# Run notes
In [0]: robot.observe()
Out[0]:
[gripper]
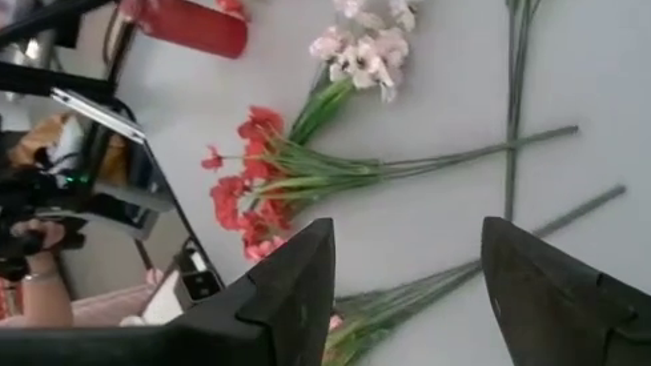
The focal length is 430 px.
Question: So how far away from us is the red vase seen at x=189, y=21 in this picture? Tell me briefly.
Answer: 48.5 cm.

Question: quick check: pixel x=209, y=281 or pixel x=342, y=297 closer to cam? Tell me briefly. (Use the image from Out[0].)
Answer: Pixel x=342, y=297, I think.

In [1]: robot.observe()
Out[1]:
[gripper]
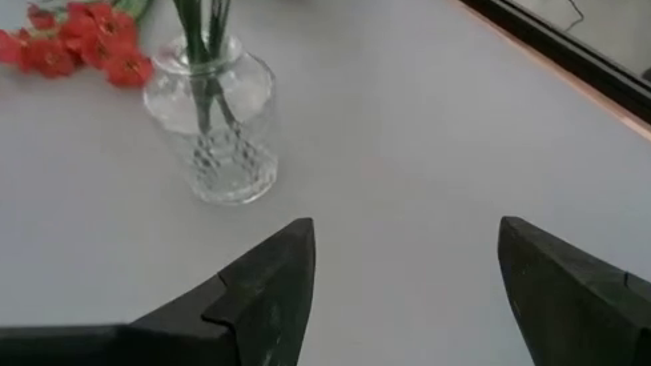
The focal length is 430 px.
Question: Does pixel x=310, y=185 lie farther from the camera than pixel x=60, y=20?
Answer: No

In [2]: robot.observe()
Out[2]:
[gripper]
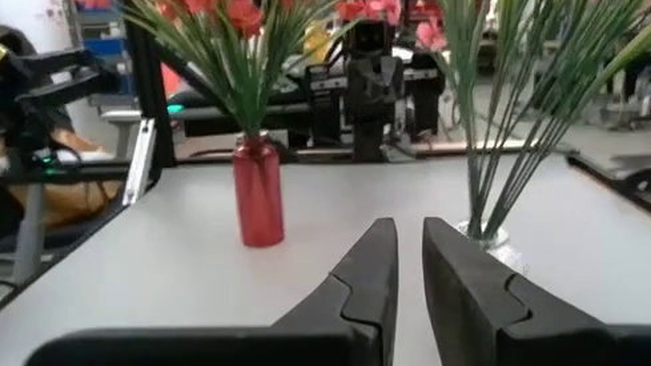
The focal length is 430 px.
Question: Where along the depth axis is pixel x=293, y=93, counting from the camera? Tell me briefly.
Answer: 105.0 cm, roughly.

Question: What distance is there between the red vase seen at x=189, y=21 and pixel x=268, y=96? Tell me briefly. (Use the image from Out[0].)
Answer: Best guess: 11.7 cm.

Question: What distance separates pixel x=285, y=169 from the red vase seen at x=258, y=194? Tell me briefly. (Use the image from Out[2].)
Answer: Approximately 27.0 cm.

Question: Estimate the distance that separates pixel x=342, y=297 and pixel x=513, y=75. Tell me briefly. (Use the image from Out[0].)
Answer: Roughly 26.0 cm in a straight line.

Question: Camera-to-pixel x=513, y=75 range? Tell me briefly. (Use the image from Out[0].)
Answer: Depth: 31.0 cm.

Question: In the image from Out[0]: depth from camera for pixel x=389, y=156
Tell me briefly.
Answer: Around 39.0 cm.

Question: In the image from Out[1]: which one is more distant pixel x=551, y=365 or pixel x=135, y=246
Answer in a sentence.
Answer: Pixel x=135, y=246 sits farther back.

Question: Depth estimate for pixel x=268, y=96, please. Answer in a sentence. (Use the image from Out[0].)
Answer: I'd estimate 51.2 cm.

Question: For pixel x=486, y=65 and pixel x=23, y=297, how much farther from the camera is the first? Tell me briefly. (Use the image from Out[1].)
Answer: Roughly 11.9 cm.

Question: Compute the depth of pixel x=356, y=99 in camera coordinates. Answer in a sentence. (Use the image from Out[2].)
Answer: Its depth is about 57.5 cm.

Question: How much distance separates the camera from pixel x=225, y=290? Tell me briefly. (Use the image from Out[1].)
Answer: 7.0 cm, roughly.

